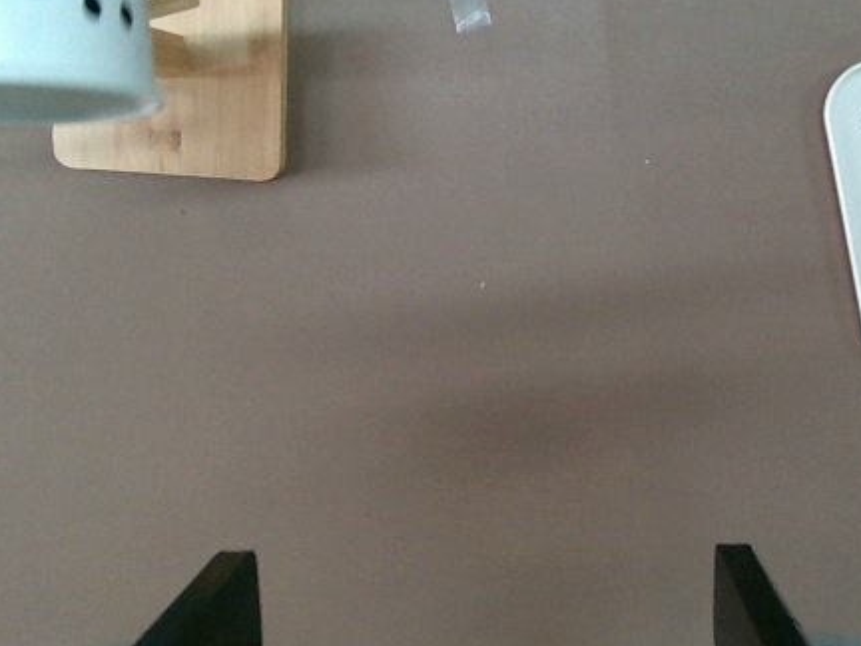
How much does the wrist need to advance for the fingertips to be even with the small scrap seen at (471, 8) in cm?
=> 38.6
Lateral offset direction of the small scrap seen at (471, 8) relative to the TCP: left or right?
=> left
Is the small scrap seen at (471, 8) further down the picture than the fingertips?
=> no
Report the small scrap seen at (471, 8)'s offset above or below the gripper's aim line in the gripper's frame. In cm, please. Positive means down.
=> -21.1
